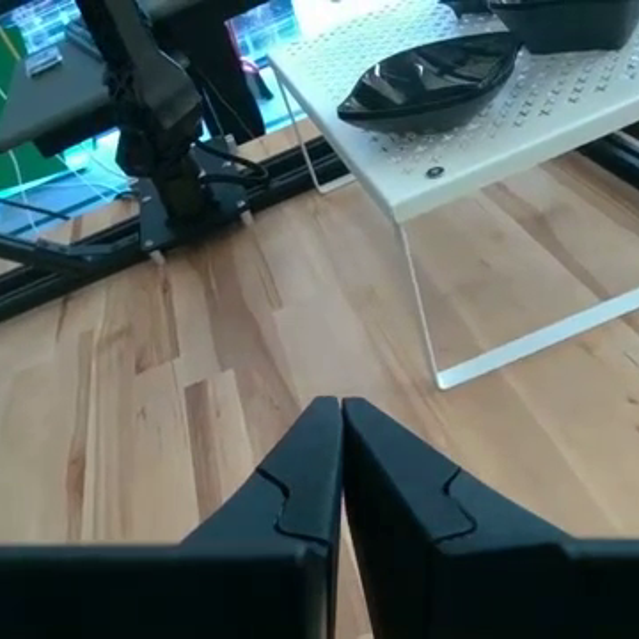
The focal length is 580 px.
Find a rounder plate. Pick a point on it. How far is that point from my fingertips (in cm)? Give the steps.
Where the fingertips would meet: pixel (346, 417), depth ≈ 10.9 cm
Rounder plate: pixel (432, 80), depth ≈ 31.4 cm
Ahead = object depth - fingertip depth = 31.4 - 10.9 = 20.5 cm
Right of the fingertips ≈ 6.7 cm
Down from the fingertips ≈ -15.0 cm
Distance = √(ahead² + right² + down²) = √(20.5² + 6.7² + (-15.0)²) = 26.3 cm
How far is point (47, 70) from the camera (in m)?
1.183
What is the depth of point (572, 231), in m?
0.458
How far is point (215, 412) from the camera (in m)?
0.443
